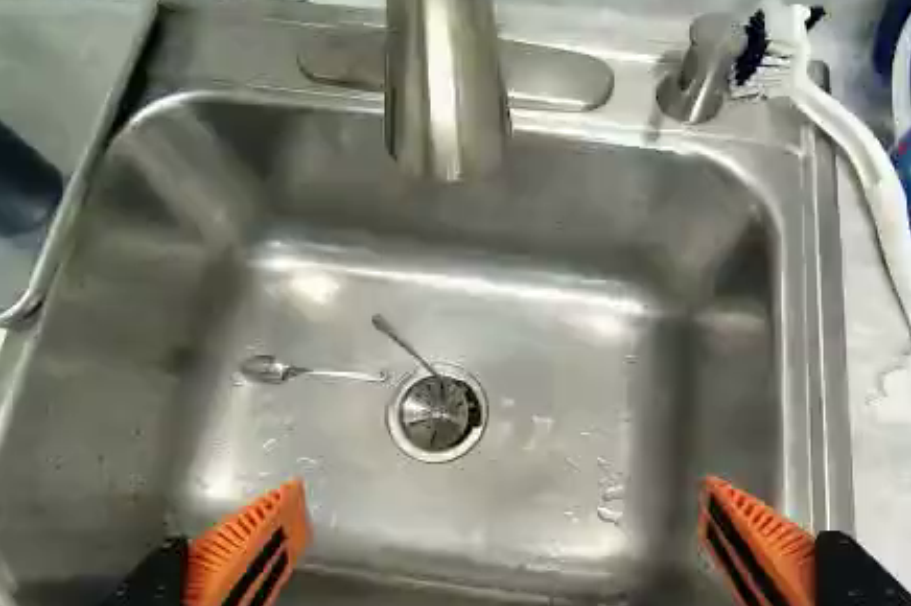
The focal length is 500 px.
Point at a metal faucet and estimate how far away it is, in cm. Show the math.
Position in the image: (446, 32)
Opposite edges: (387, 17), (494, 17)
Size in pixels = 494 - 387 = 107 px
Physical size ≈ 4.0 cm
Depth = focal length * physical size / size in pixels = 500 * 4.0 / 107 = 18.7 cm
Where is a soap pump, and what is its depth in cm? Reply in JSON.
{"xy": [705, 67], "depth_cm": 36.0}
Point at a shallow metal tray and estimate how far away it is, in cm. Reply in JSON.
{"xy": [38, 36], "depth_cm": 42.1}
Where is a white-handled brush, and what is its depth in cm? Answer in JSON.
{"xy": [874, 168], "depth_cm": 36.8}
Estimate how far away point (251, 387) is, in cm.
55.4
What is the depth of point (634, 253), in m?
0.525
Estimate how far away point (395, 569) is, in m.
0.509
